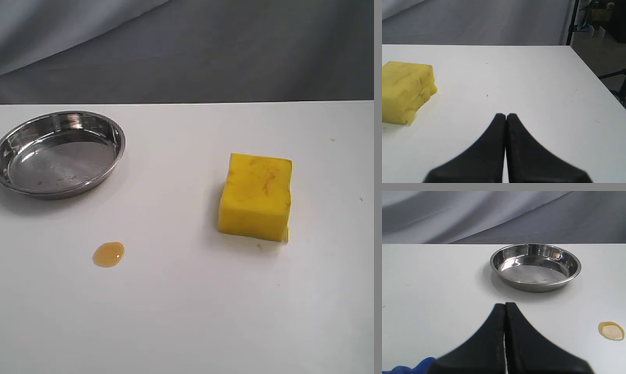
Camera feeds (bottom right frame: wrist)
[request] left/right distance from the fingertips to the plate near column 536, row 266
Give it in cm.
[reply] 9.7 to the right
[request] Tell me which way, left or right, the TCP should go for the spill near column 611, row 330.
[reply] right
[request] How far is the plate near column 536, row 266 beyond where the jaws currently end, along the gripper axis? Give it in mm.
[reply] 427
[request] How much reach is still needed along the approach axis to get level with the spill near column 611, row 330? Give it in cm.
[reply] 18.5
